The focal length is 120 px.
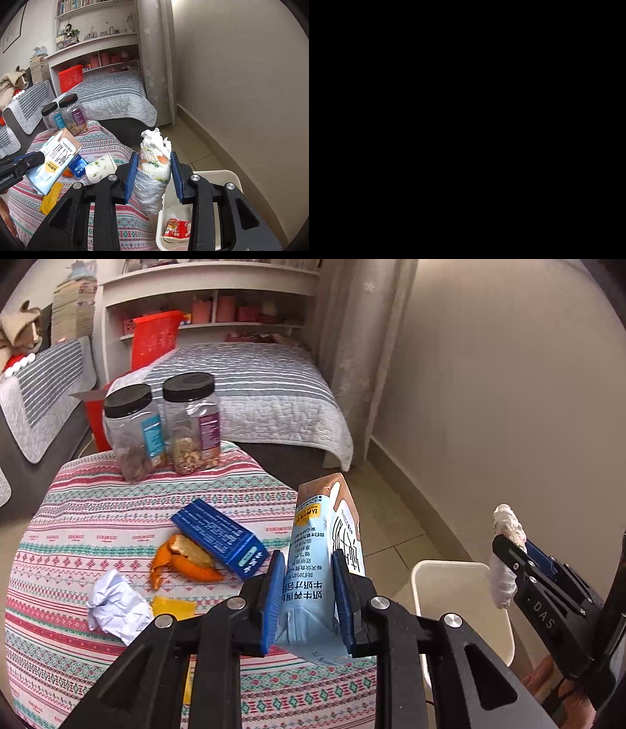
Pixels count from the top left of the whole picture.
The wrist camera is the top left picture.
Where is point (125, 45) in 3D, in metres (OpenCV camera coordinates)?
(-0.259, -0.714, 0.851)

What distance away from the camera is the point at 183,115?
0.933m

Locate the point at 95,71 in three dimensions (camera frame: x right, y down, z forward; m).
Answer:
(-0.699, -0.639, 1.164)

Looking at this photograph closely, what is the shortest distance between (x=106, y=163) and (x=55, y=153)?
0.487ft

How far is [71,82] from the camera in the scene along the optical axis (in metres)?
0.739

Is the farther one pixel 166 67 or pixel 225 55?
pixel 166 67

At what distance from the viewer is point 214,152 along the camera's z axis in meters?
0.651

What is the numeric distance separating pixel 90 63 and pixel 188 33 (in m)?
1.059

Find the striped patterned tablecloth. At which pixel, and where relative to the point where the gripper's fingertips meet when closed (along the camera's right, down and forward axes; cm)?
(132, 225), offset (-5.2, 18.5, 6.4)

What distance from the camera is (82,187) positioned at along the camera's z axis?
0.208ft

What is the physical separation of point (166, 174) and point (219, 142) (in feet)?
2.046

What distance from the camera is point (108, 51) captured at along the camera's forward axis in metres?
1.043

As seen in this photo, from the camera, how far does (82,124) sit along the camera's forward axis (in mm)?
442

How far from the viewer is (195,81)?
0.691 meters

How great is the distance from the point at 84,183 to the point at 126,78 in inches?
24.21

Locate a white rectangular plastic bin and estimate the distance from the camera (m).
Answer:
(234, 177), 0.263 m

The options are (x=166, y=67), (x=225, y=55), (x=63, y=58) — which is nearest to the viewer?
(x=225, y=55)

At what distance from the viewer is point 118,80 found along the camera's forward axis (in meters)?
0.661
